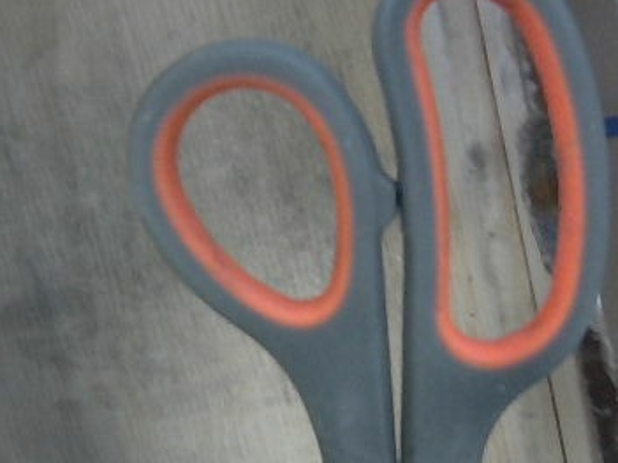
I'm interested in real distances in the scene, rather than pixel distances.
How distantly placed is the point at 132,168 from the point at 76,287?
125mm

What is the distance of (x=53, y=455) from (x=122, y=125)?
0.358 feet

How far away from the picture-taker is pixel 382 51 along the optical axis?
137 mm

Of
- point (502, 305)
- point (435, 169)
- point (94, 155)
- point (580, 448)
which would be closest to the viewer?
point (435, 169)

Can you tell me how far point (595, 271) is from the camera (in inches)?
5.51

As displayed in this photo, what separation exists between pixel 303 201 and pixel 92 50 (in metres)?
0.077

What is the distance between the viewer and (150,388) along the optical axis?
10.31 inches

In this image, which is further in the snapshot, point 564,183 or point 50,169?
point 50,169

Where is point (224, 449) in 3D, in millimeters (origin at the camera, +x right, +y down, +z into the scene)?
(-27, 71, 266)

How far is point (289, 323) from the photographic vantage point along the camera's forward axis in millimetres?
140

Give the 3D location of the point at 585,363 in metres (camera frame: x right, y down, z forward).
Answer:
(0.066, 0.032, 0.191)

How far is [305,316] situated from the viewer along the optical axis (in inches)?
5.52

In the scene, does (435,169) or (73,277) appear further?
(73,277)

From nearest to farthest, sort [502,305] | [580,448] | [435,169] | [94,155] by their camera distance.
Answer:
[435,169] < [580,448] < [502,305] < [94,155]

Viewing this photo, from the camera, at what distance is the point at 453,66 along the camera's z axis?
0.720 ft

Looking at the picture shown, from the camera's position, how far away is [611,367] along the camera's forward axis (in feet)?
0.628

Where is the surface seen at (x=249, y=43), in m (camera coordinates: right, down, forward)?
(-0.010, -0.032, 0.138)

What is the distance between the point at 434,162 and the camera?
138mm

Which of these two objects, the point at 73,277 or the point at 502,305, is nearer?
the point at 502,305

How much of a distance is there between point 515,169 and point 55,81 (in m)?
0.136

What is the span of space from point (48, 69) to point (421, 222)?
15.1cm

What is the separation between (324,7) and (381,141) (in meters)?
0.043

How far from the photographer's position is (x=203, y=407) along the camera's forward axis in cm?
26.3
